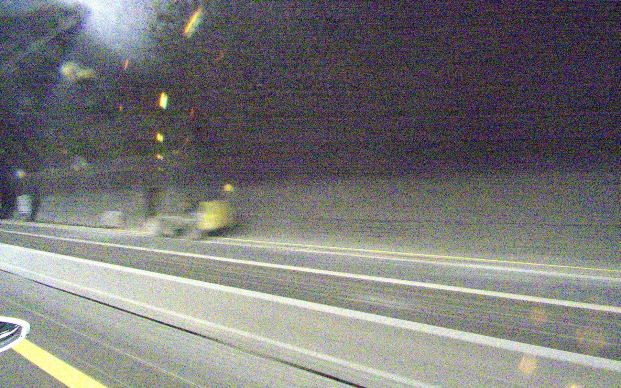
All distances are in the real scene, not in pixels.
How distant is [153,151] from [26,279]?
1071 centimetres

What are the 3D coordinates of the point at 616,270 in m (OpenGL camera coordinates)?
(6.11, -1.35, -6.34)

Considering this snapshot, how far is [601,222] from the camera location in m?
7.29

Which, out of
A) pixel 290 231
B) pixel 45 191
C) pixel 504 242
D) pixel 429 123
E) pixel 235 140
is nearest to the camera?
pixel 504 242

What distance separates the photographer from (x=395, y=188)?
9927 mm

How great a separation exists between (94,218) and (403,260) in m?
19.8

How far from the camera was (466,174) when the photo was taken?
8.84 metres

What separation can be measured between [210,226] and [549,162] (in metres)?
10.5

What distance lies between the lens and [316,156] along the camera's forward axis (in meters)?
11.2

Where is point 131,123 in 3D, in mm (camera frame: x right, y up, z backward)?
(-8660, 3532, -15301)

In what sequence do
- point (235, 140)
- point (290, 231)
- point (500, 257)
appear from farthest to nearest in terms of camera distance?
point (235, 140), point (290, 231), point (500, 257)

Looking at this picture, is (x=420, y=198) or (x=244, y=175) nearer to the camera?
(x=420, y=198)

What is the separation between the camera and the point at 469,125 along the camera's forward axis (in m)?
8.55

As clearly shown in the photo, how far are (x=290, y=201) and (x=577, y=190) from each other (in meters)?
8.41

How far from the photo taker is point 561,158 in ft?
25.3

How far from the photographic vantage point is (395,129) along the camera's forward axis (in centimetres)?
956

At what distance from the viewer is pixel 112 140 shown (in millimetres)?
17062

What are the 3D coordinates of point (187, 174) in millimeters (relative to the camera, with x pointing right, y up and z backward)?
(-5915, 1194, -15211)

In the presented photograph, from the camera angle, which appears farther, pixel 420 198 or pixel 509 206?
pixel 420 198

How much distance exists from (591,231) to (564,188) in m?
1.09

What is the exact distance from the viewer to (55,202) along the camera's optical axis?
2361 cm

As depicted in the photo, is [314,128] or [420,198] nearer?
[420,198]

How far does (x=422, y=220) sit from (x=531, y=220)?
265cm
